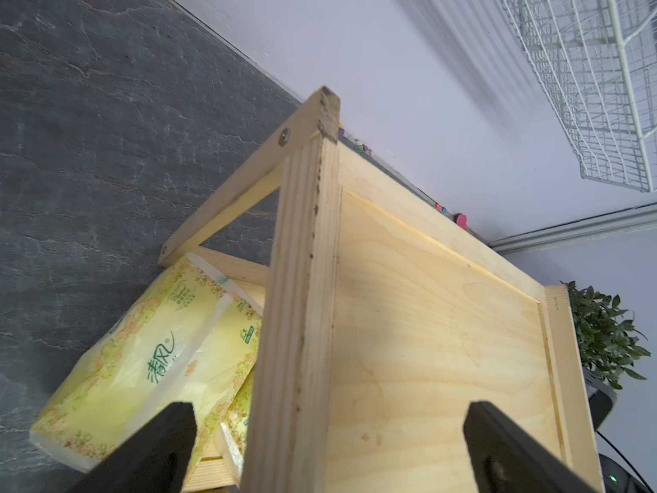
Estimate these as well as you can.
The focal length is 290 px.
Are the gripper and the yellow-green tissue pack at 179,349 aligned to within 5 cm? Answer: No
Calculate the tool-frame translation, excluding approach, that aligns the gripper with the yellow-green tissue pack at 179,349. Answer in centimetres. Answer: 10 cm to the left / 6 cm down
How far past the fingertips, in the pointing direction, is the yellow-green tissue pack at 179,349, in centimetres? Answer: 9 cm
